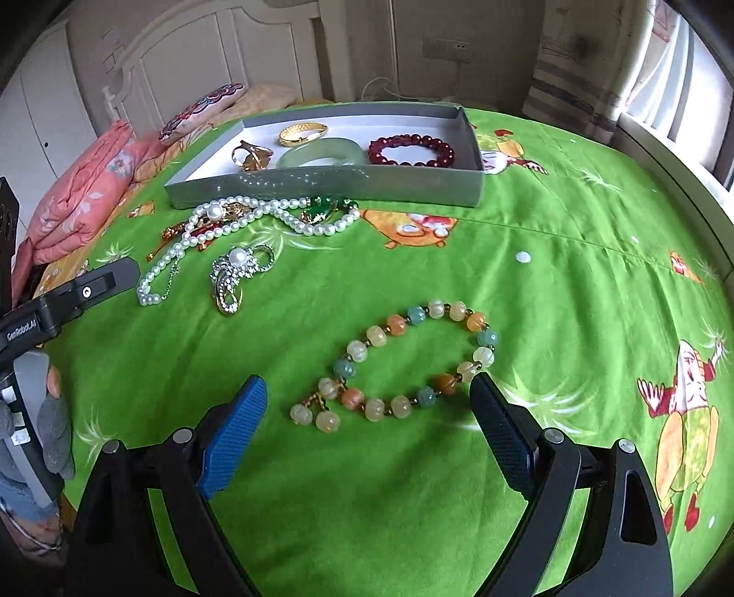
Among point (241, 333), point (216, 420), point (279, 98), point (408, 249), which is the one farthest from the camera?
point (279, 98)

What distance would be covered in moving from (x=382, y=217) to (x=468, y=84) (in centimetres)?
96.7

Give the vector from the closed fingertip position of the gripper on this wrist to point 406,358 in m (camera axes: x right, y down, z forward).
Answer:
(0.016, -0.011, 0.001)

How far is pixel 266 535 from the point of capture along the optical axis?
3.35 inches

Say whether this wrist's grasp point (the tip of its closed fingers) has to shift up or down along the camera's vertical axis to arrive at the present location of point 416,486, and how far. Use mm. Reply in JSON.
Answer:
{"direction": "down", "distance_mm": 37}

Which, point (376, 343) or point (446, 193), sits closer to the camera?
point (376, 343)

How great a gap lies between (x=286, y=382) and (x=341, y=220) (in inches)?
4.35

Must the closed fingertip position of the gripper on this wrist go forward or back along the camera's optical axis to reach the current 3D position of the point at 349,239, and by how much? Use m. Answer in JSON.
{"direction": "forward", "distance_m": 0.049}

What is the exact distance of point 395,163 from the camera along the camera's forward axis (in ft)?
0.695

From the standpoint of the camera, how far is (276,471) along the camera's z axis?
0.338 feet

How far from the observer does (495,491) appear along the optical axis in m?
0.091

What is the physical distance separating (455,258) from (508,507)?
0.136 m

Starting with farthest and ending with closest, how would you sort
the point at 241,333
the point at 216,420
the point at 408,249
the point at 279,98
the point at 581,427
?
the point at 279,98, the point at 408,249, the point at 241,333, the point at 581,427, the point at 216,420

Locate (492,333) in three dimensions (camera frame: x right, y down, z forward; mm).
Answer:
(60, 14, 129)

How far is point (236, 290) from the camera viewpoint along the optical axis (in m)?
0.161

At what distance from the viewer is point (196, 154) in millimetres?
331

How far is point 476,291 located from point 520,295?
2.6 cm

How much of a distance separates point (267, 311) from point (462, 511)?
0.140 meters

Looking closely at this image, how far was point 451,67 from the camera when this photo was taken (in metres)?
0.699

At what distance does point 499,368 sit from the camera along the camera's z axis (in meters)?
0.122

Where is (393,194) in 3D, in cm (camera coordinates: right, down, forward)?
(1.7, -7.9, 19.2)

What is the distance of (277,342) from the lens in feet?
0.459

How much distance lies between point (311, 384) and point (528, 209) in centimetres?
19.4

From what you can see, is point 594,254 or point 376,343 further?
point 594,254

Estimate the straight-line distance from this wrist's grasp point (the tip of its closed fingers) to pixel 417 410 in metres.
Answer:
0.026

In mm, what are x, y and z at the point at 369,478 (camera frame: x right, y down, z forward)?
(0, 71, 100)
